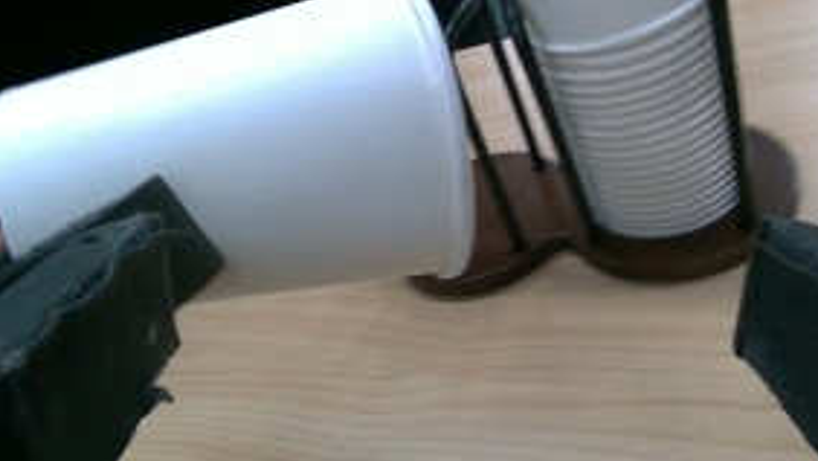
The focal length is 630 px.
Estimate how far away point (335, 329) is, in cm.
35.0
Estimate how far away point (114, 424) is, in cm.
7.5
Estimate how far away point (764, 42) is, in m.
0.379
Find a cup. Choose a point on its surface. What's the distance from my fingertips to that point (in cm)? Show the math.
Where the fingertips would meet: at (451, 242), depth ≈ 11.2 cm
Cup: at (239, 163), depth ≈ 12.5 cm
Forward = object depth - fingertip depth = 12.5 - 11.2 = 1.3 cm
Right of the fingertips ≈ -4.1 cm
Down from the fingertips ≈ -1.5 cm
Straight-line distance = √(forward² + right² + down²) = √(1.3² + (-4.1)² + (-1.5)²) = 4.6 cm
